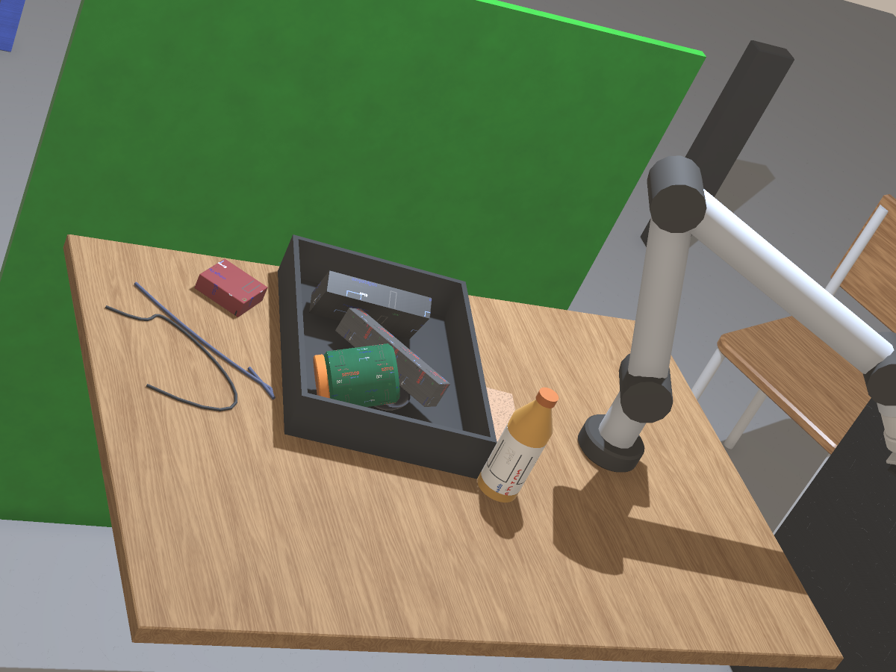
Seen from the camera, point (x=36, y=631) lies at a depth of 10 feet.
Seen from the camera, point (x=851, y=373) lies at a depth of 13 feet.
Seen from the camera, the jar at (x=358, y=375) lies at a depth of 8 feet.
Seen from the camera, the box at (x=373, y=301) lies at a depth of 8 feet.
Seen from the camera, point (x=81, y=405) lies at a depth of 10 feet.
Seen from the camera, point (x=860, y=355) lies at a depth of 8 feet.
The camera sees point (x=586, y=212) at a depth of 10 feet.
